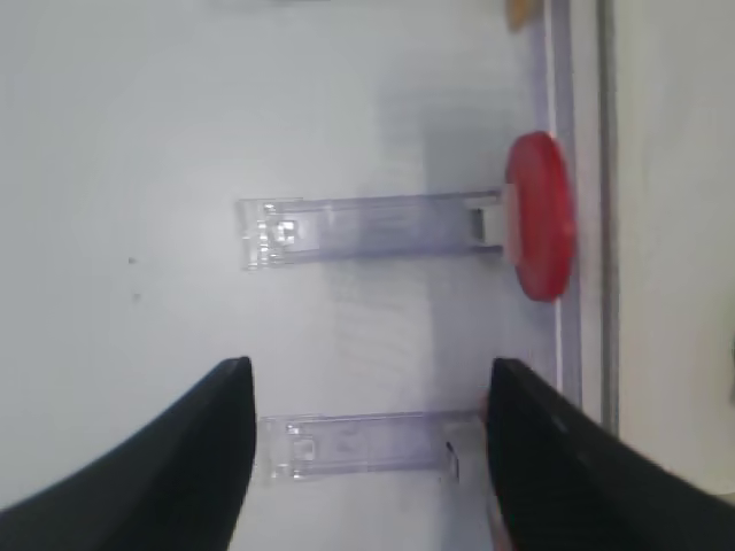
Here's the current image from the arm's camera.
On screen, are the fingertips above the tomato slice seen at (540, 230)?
No.

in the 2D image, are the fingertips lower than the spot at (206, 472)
No.

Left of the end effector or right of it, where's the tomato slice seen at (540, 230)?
Going by the photo, right.

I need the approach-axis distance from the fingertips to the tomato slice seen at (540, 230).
Looks like 5.3 inches.

